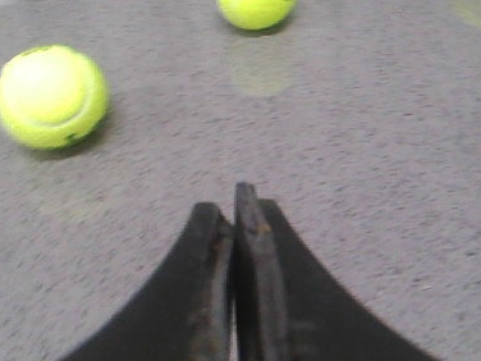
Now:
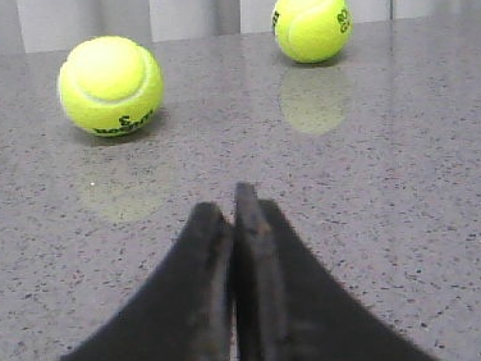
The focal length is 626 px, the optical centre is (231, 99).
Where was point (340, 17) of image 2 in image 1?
out of view
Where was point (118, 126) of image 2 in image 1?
[66, 143]
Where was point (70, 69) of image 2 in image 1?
[8, 88]
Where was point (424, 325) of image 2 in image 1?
out of view
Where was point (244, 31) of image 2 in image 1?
out of view
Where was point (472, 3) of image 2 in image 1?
out of view
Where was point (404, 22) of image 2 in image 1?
out of view
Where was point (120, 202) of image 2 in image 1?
[78, 246]
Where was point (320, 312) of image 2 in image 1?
on the gripper
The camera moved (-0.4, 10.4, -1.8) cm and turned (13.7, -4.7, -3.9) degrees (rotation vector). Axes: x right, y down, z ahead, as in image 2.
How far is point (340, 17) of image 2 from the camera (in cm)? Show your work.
Same point in image 1: out of view, so can't triangulate
Depth by eye ≈ 52.7 cm
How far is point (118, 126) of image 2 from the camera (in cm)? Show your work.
Same point in image 1: (66, 143)
Lens distortion: small
Corrected for the turn = (66, 143) rotated by (-13.7, 4.7, 3.9) degrees = (106, 286)
Disparity in y = 286 - 126 = 160 px
Pixels from centre = 286 - 99 = 187 px
Depth = (focal length · move down - pixels from centre · move ahead) / disparity = (626 · 10.4 - 187 · (-1.8)) / 160 = (6510.4 - (-336.6)) / 160 = 6847 / 160 = 42.8 cm
